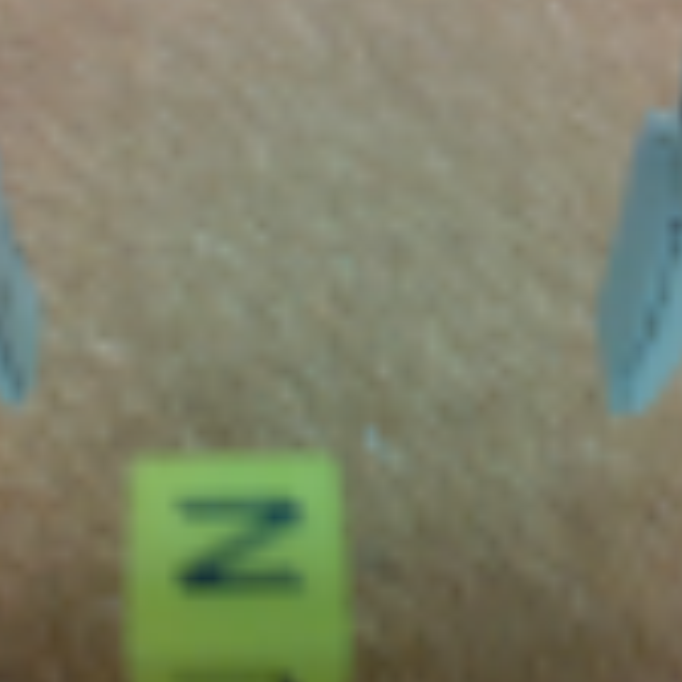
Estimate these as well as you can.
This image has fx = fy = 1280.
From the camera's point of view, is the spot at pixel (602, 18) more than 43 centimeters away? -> no
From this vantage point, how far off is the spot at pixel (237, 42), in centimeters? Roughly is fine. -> Roughly 32 centimeters.
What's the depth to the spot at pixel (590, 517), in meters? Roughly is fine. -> 0.25 meters.
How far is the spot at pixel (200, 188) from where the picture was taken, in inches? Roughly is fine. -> The depth is 12 inches.
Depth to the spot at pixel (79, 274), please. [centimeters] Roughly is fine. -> 28 centimeters, roughly.
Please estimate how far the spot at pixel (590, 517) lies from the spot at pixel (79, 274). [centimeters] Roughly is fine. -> I get 12 centimeters.
